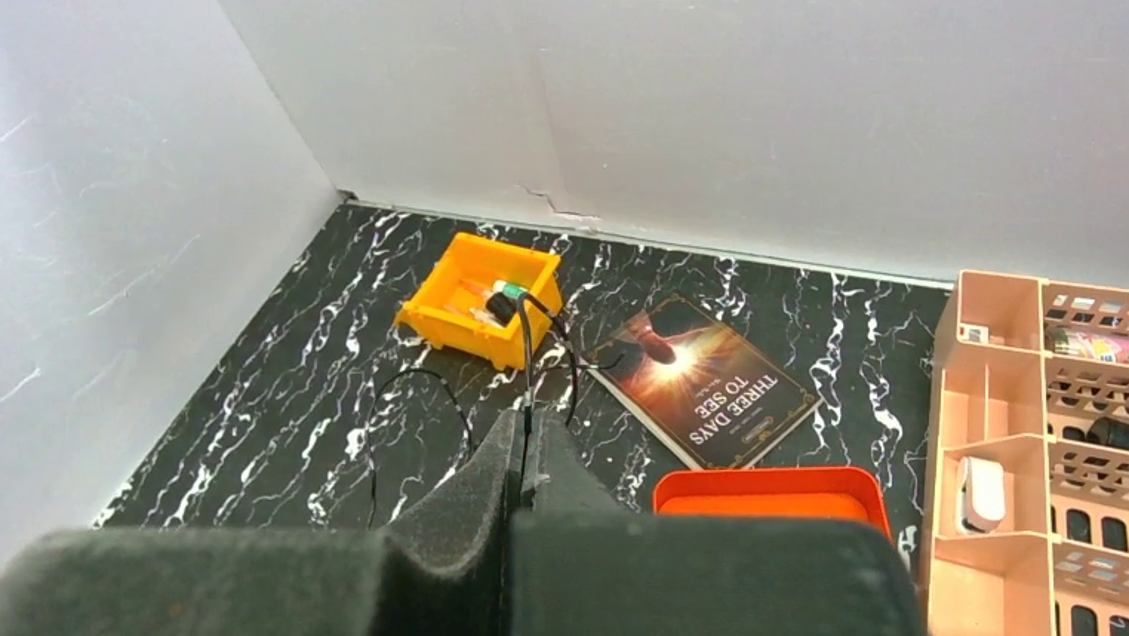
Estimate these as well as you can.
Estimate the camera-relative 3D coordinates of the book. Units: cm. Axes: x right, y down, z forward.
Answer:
(15.8, 5.6, 64.0)
